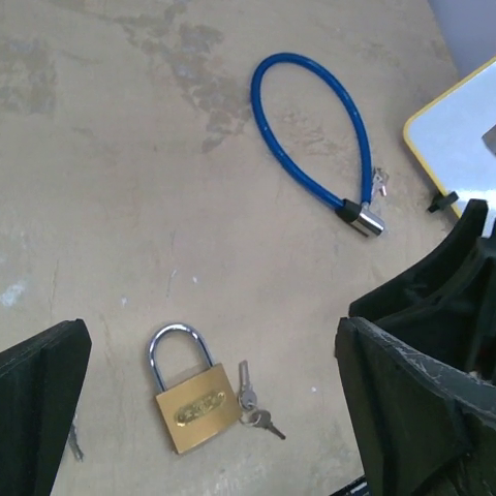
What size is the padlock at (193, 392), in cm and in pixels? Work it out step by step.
True size ≈ 10.1 cm
Edge pixels: (167, 325), (211, 437)
Apparent size = √((211 − 167)² + (437 − 325)²) = 120 px
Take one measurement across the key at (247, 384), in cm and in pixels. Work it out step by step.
True size ≈ 4.2 cm
Edge pixels: (247, 364), (247, 410)
Apparent size = 410 − 364 = 46 px
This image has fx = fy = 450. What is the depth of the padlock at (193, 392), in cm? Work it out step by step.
Depth = focal length × true size ÷ apparent size = 450 × 10.1 ÷ 120 = 37.9 cm
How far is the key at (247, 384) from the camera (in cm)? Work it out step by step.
Depth = focal length × true size ÷ apparent size = 450 × 4.2 ÷ 46 = 41.1 cm
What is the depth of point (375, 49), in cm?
68.8
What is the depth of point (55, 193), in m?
0.379
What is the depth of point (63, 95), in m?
0.410
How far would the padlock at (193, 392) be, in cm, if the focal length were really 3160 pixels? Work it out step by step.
Depth = focal length × true size ÷ apparent size = 3160 × 10.1 ÷ 120 = 266.0 cm
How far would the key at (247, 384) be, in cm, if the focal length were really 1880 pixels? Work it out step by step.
Depth = focal length × true size ÷ apparent size = 1880 × 4.2 ÷ 46 = 171.7 cm
